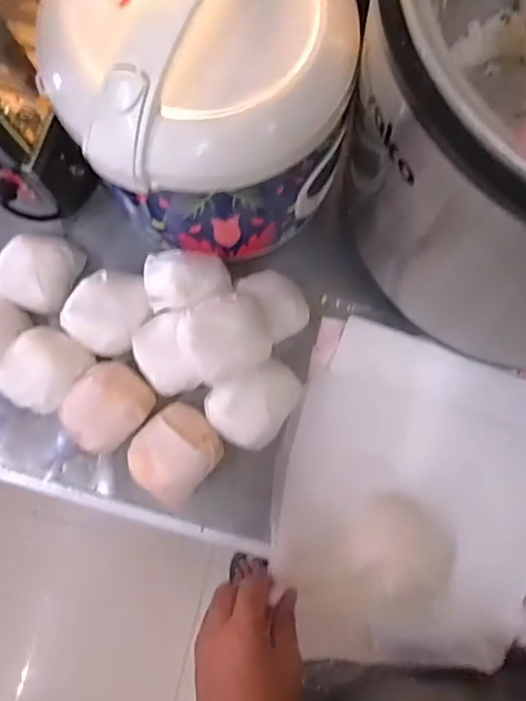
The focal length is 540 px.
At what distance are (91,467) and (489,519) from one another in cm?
40.1

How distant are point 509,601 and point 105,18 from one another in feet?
2.00

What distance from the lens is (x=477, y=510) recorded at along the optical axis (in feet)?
1.76

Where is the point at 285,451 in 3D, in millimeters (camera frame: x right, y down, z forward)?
(23, 99, 537)

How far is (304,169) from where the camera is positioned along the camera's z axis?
441 mm

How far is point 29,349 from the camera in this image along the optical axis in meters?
0.54

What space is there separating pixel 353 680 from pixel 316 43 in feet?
1.72

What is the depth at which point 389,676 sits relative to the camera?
0.49m

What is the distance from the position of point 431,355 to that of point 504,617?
253mm

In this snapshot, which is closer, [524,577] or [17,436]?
[524,577]

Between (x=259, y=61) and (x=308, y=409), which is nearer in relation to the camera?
(x=259, y=61)

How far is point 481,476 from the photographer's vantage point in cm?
54.4

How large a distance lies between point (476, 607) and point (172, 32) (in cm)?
54.7

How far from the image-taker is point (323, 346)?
57.2cm

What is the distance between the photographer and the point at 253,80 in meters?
0.39

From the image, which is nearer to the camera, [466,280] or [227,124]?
[227,124]

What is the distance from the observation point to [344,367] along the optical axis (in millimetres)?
557

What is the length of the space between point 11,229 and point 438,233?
0.47m

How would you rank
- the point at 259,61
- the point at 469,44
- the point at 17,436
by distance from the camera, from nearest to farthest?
the point at 259,61, the point at 469,44, the point at 17,436

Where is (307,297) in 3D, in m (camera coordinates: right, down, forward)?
(0.049, -0.058, 0.587)

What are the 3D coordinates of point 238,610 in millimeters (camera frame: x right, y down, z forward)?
(-19, 205, 437)

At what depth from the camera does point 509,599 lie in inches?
20.35

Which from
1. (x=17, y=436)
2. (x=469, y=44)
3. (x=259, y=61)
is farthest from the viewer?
(x=17, y=436)
